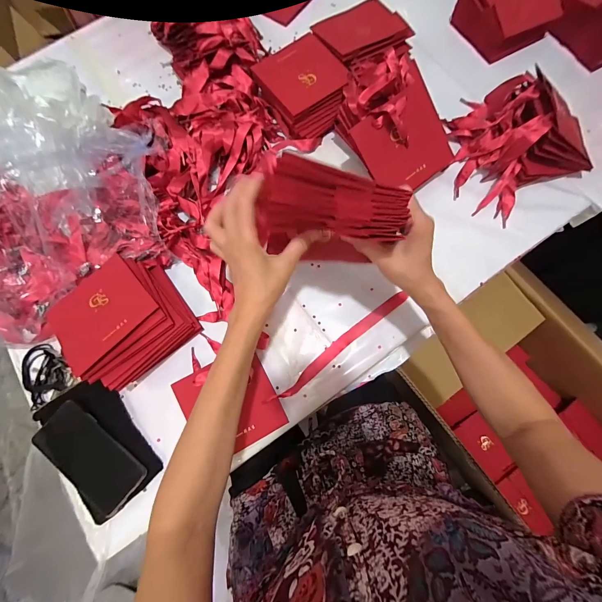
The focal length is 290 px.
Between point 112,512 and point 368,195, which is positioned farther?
point 112,512

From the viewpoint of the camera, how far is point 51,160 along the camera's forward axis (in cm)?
46.4

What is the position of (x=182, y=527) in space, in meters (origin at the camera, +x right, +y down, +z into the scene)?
(-0.106, 0.203, 0.259)

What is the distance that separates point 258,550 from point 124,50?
979mm

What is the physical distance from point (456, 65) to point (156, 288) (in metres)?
0.843

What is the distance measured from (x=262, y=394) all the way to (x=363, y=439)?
8.36 inches

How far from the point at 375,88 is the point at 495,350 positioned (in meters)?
0.417

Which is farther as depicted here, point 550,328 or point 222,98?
point 550,328

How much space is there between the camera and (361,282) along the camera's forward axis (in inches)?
19.79

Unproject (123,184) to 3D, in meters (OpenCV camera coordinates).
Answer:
(-0.300, -0.197, 0.492)

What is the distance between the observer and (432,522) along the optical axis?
0.767 ft

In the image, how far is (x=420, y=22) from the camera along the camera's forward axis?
707mm

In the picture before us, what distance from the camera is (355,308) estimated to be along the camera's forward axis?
1.621 ft

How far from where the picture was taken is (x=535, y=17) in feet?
1.841

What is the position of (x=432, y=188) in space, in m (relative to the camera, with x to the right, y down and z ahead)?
(0.243, -0.207, 0.535)

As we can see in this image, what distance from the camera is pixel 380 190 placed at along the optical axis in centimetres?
27.9

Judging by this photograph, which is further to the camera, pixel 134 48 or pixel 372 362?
pixel 134 48

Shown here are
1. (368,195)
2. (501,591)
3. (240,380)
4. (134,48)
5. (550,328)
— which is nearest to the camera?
(501,591)

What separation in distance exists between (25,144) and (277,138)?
408 mm

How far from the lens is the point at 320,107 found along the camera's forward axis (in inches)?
20.68

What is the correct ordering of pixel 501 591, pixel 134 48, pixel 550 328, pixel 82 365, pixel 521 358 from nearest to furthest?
pixel 501 591
pixel 82 365
pixel 134 48
pixel 550 328
pixel 521 358

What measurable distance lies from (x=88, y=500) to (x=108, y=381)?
18.2 cm

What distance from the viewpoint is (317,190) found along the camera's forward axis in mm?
288
